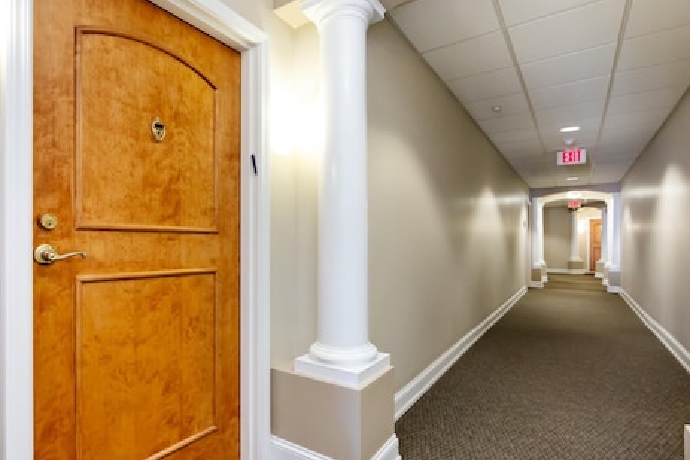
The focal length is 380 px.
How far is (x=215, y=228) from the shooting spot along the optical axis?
1671mm

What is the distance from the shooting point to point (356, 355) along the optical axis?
5.75 ft

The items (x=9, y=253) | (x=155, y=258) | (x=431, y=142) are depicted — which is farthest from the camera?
(x=431, y=142)

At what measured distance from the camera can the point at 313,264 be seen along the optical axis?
78.9 inches

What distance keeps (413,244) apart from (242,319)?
1490 mm

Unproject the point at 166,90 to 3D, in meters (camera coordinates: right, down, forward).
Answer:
(-0.74, -0.57, 1.47)

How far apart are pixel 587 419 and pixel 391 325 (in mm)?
1368

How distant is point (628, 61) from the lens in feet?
10.5

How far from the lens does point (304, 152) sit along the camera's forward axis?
2.01 meters

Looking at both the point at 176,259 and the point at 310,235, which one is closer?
the point at 176,259

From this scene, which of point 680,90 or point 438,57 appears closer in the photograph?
point 438,57

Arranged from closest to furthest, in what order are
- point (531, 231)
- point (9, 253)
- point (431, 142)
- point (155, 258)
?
1. point (9, 253)
2. point (155, 258)
3. point (431, 142)
4. point (531, 231)

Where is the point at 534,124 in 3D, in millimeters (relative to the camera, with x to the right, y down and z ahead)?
(2159, -1224, 4763)

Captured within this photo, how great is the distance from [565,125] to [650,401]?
124 inches

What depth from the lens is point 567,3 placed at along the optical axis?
2396 millimetres

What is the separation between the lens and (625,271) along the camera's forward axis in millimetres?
8121

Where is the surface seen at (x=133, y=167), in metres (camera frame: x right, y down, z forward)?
(-0.80, -0.23, 1.33)

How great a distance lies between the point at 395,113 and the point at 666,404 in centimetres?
275

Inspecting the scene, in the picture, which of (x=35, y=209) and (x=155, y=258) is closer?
(x=35, y=209)

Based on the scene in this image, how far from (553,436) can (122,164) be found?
265 centimetres

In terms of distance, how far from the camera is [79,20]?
3.86 feet

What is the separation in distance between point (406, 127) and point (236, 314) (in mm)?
1786

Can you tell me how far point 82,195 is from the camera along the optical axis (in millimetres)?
1164
